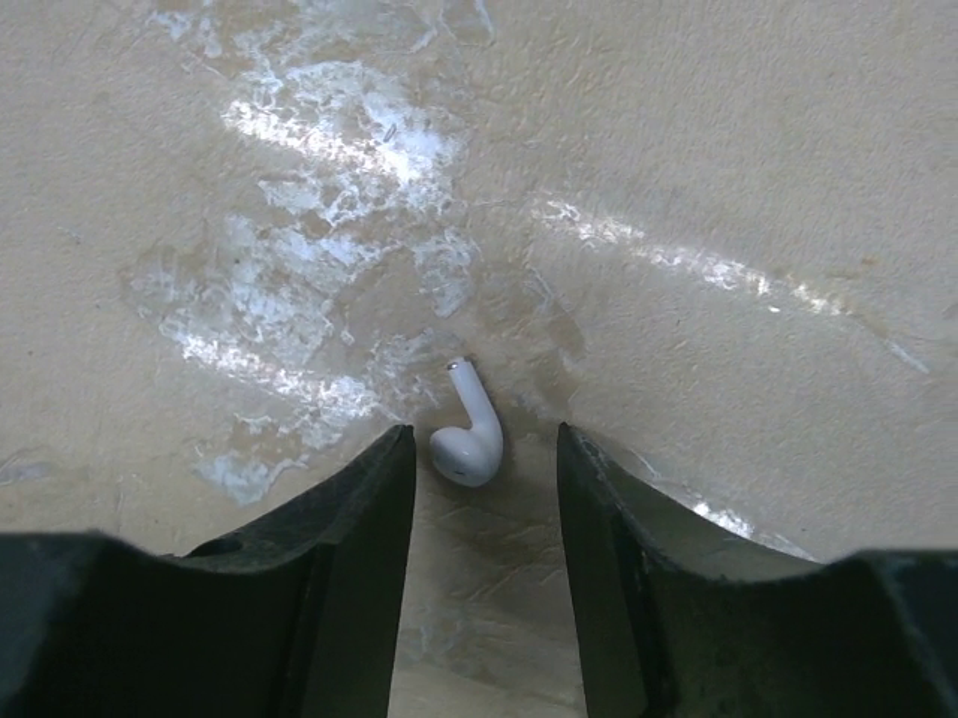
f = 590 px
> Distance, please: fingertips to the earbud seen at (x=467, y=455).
0.7 centimetres
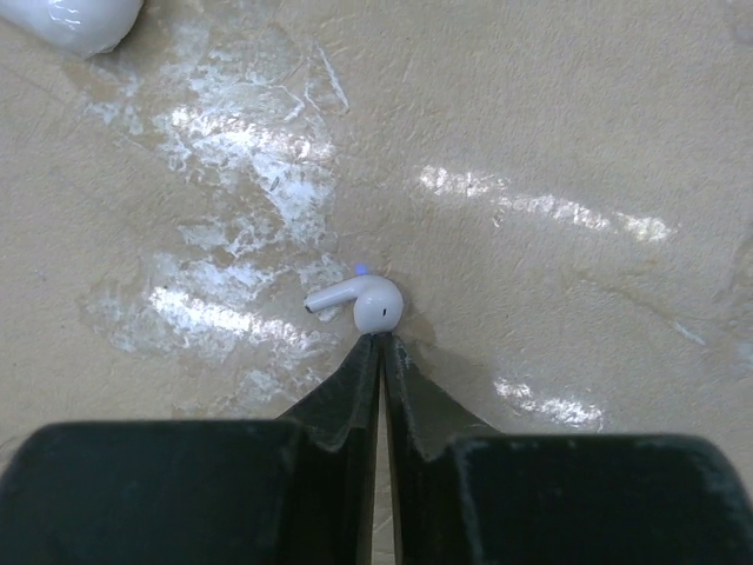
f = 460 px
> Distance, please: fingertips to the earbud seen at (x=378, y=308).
1.3 centimetres
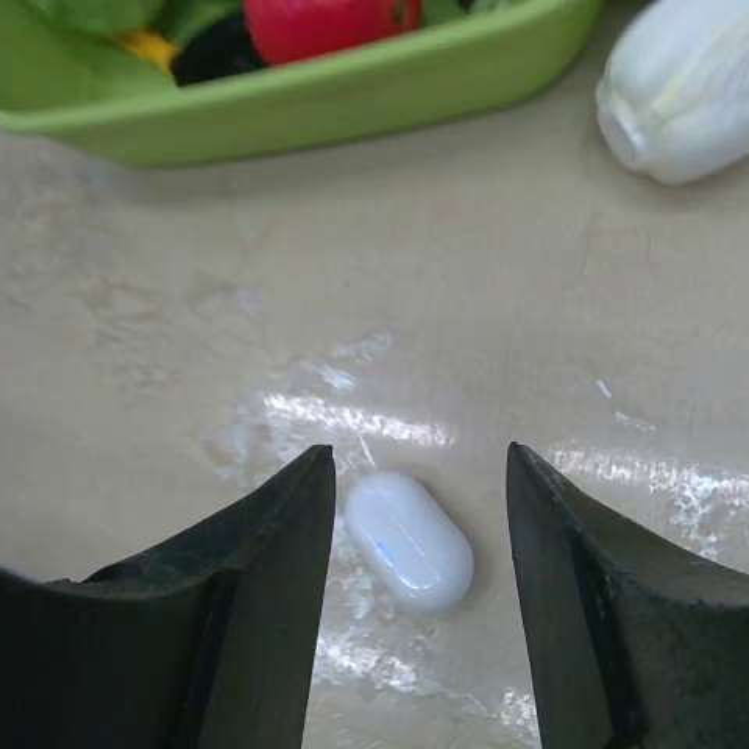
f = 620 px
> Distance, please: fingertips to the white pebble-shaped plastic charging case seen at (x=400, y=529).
11.8 centimetres
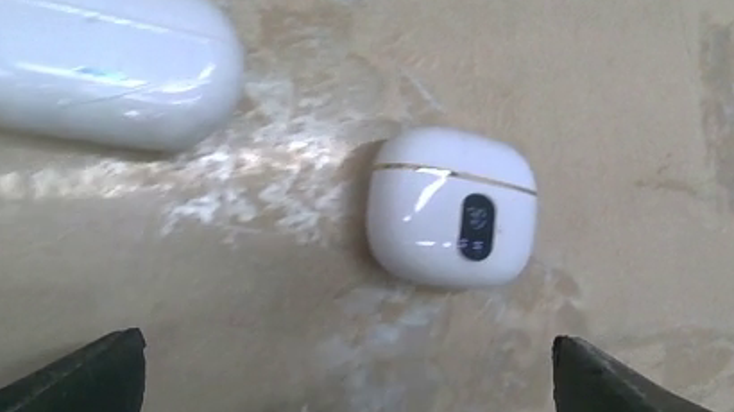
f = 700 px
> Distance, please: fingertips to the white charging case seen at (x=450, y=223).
5.7 centimetres
